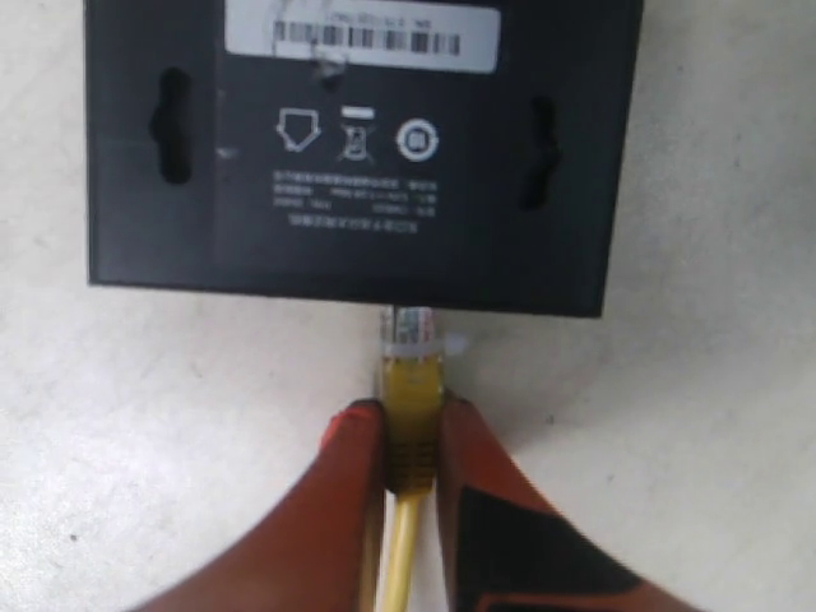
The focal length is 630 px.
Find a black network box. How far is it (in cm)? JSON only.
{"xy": [343, 167], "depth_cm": 9.6}
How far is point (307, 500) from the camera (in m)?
0.081
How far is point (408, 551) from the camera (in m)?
0.126
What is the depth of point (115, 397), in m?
0.133
